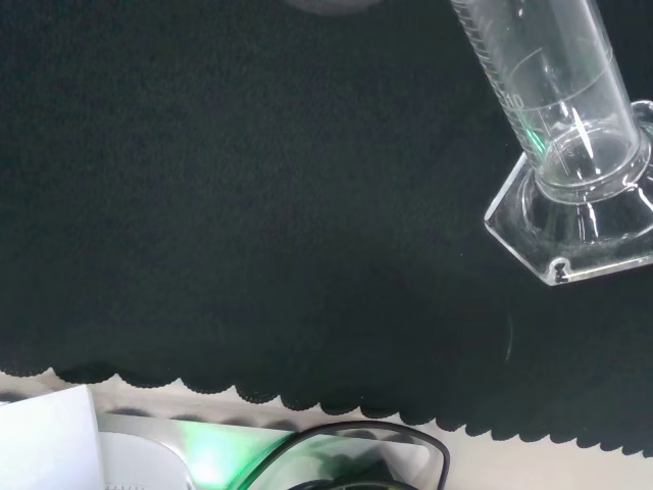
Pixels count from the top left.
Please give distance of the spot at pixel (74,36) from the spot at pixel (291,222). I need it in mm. It comes to 144 millimetres.
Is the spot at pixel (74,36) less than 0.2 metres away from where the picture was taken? nope
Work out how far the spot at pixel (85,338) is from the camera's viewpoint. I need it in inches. Maybe 14.0 inches.
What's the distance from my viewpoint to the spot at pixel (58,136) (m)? The spot at pixel (58,136) sits about 0.288 metres away.
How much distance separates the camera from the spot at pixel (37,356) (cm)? Roughly 35.2 centimetres from the viewpoint.
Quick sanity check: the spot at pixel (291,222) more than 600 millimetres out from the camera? nope
